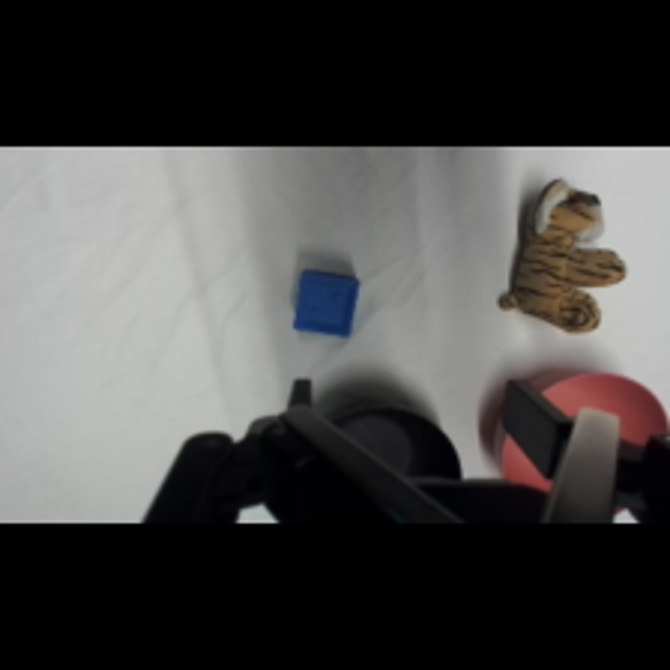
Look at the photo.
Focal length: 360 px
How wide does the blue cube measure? approx. 5.5 centimeters
